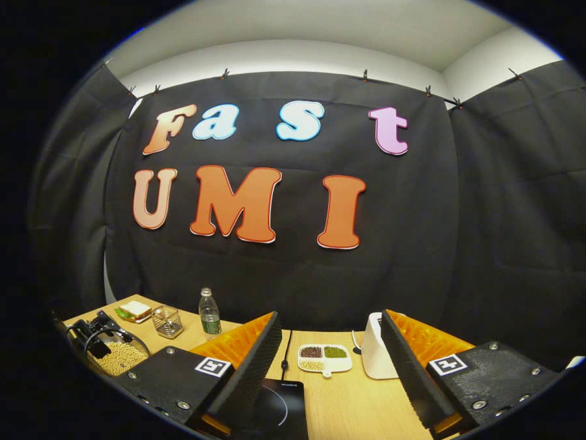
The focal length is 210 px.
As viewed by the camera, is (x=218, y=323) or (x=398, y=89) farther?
(x=398, y=89)

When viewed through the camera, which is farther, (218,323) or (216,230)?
(216,230)

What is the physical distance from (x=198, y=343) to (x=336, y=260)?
1.881ft

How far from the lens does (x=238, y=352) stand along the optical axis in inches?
3.46

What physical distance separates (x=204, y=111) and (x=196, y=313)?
977mm

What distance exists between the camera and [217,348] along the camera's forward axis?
0.088 meters

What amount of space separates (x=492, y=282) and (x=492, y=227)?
238 millimetres

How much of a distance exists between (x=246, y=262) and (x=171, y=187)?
1.500 feet

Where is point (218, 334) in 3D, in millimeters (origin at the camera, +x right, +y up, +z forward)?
(-246, -385, 513)

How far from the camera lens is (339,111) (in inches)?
28.28

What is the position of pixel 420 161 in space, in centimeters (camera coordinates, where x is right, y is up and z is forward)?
(48.9, 26.6, 67.3)

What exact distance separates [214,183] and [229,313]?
0.545 metres

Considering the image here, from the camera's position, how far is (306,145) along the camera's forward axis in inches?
27.86

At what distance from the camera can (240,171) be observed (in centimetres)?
71.4

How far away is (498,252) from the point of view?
0.451 m

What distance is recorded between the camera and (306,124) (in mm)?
716

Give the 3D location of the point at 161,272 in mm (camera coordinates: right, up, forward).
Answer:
(-564, -237, 719)

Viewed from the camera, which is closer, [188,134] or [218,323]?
[218,323]

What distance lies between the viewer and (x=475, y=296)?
499 mm

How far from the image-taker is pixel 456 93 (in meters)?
0.998

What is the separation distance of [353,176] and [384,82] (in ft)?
2.095
